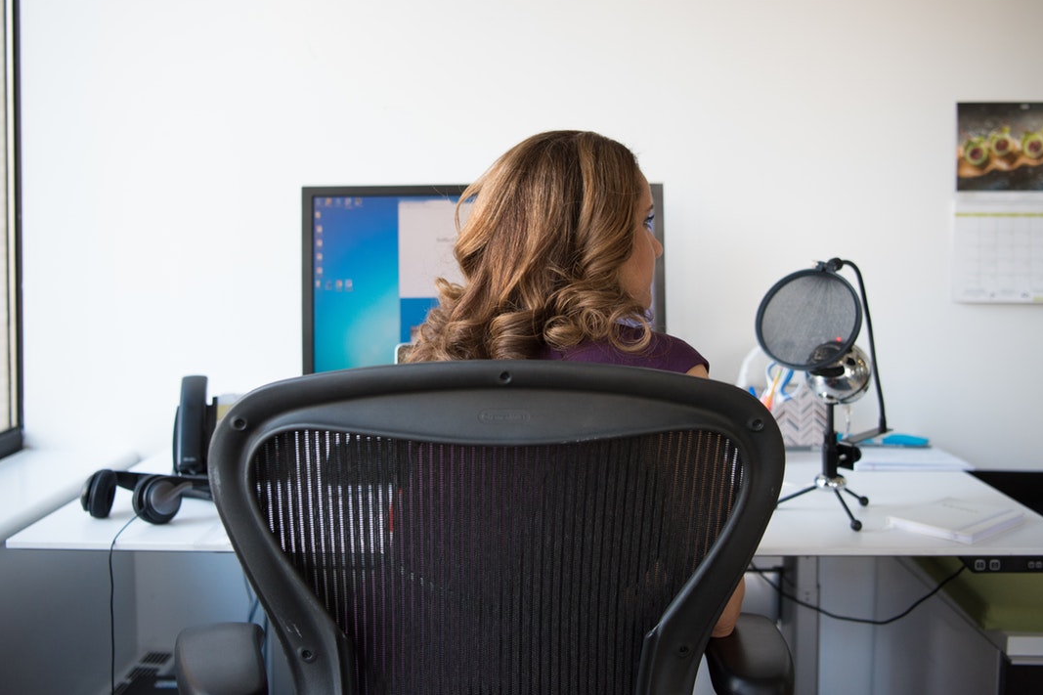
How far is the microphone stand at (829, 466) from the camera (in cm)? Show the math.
Endpoints: (828, 402), (794, 499)
Actual size ≈ 18.8 cm
Size in the image = sqrt((828 - 794)^2 + (499 - 402)^2) = 103 px
Focal length ≈ 740 px
Distance from the camera = focal length * actual size / size in the image = 740 * 18.8 / 103 = 135.1 cm
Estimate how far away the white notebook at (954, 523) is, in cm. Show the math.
Endpoints: (888, 515), (1016, 525)
Actual size ≈ 21.8 cm
Size in the image = sqrt((1016 - 888)^2 + (525 - 515)^2) = 128 px
Distance from the camera = focal length * actual size / size in the image = 740 * 21.8 / 128 = 126.0 cm
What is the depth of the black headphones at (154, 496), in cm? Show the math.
Endpoints: (83, 490), (210, 498)
Actual size ≈ 22.5 cm
Size in the image = sqrt((210 - 83)^2 + (498 - 490)^2) = 127 px
Distance from the camera = focal length * actual size / size in the image = 740 * 22.5 / 127 = 131.1 cm
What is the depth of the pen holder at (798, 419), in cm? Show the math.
Endpoints: (803, 382), (803, 449)
Actual size ≈ 14.7 cm
Size in the image = 449 - 382 = 67 px
Distance from the camera = focal length * actual size / size in the image = 740 * 14.7 / 67 = 162.4 cm
